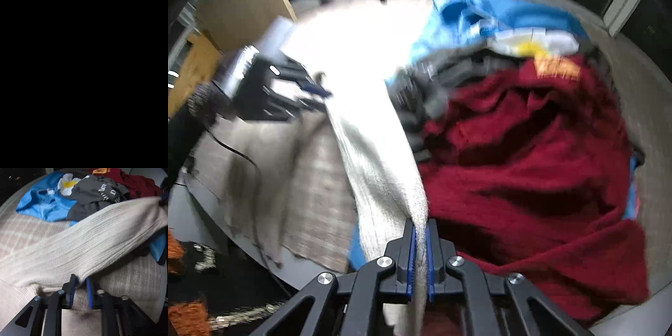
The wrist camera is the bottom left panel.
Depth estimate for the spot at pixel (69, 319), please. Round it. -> Approx. 10 cm.
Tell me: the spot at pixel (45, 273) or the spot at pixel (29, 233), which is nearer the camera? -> The spot at pixel (45, 273).
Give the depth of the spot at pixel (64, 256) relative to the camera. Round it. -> Approx. 12 cm.
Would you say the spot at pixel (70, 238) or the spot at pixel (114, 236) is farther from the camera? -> The spot at pixel (70, 238).
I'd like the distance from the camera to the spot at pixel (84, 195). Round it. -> Approx. 14 cm.
